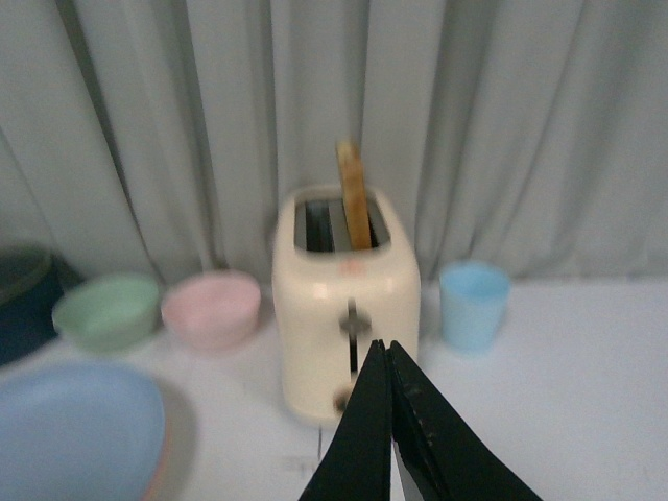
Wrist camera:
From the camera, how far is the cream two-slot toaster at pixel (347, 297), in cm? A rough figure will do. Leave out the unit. 33
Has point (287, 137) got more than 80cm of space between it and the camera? No.
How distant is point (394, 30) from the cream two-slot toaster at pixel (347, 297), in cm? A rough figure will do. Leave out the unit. 27
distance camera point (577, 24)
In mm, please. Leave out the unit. 412
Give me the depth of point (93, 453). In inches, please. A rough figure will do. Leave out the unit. 15
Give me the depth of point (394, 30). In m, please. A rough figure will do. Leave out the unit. 0.40
